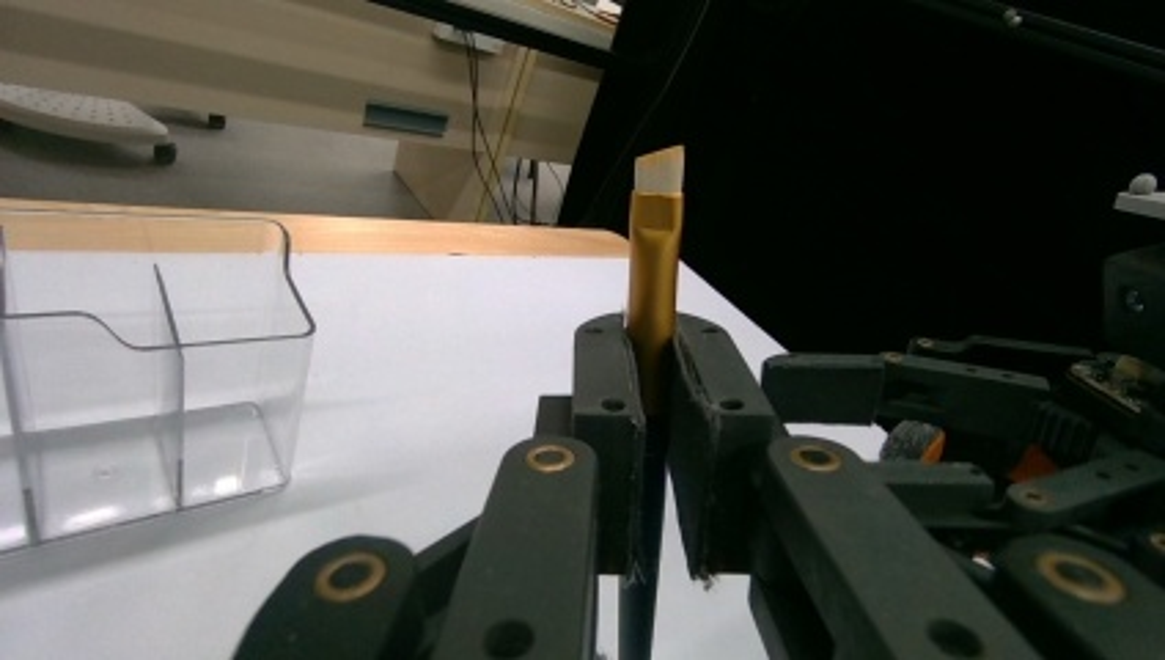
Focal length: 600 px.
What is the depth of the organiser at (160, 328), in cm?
22.8
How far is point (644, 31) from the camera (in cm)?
137.4
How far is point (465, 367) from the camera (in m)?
0.378
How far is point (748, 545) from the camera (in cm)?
8.1
